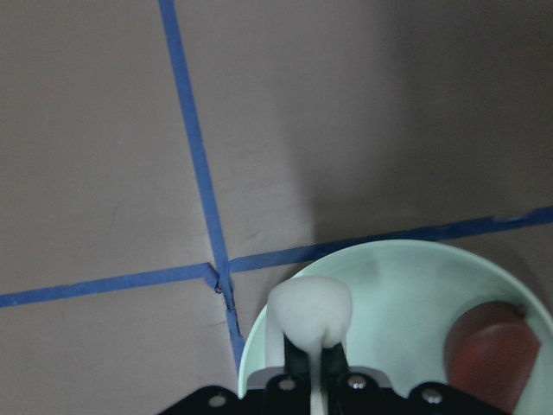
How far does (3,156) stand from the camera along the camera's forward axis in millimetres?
289

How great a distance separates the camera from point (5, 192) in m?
0.293

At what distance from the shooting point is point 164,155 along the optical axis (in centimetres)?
27.1

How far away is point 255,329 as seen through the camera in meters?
0.247

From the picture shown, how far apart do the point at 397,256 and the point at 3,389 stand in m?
0.321

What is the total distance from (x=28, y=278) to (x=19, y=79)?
144mm

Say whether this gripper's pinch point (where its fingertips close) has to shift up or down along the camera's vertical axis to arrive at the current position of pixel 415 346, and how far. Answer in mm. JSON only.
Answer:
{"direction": "down", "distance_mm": 31}

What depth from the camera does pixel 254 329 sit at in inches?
9.75

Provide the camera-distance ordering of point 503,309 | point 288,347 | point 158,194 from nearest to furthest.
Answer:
point 288,347
point 503,309
point 158,194

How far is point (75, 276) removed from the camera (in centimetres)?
29.3

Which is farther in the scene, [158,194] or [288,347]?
[158,194]

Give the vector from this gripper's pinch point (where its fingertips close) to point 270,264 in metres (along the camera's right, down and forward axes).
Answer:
(-0.018, -0.020, 0.110)

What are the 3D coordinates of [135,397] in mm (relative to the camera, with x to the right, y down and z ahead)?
(-108, 141, 300)

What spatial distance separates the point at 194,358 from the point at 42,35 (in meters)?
0.248

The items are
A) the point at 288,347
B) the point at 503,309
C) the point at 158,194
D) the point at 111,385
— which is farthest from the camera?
the point at 111,385

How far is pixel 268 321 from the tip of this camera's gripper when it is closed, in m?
0.021

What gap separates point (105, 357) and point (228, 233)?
0.448 ft

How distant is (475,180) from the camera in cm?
24.3

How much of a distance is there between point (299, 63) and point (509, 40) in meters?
0.121

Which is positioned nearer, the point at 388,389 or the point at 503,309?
the point at 388,389

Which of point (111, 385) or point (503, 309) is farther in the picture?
point (111, 385)

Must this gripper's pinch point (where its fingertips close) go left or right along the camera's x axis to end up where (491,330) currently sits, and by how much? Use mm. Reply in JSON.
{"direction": "right", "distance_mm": 103}

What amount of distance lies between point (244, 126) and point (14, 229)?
19.0cm

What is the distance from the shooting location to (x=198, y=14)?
0.834 feet

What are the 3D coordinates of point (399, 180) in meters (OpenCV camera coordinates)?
(0.075, -0.018, 0.250)

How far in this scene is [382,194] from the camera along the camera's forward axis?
0.253 metres

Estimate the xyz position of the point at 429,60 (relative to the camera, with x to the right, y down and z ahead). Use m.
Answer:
(0.089, -0.088, 0.237)
